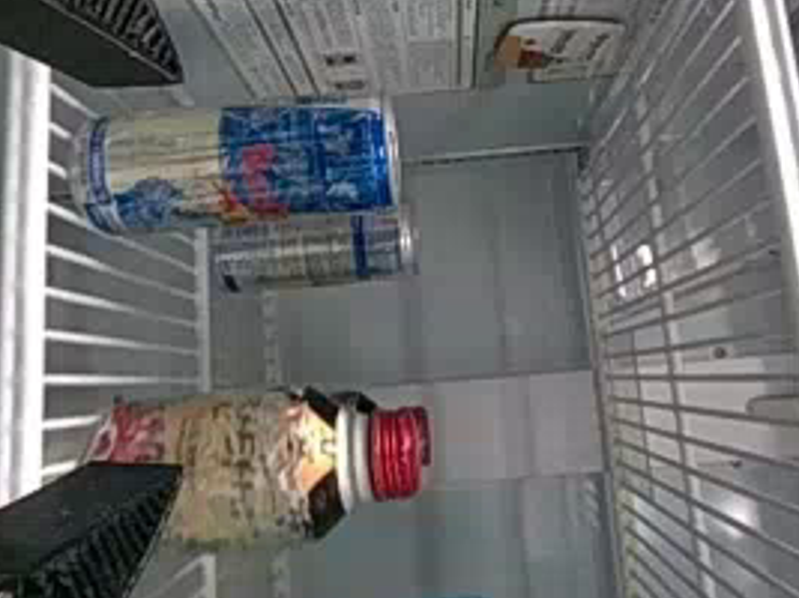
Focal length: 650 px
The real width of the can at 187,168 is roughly 4.7 centimeters.
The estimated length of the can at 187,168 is 13.5 centimeters.
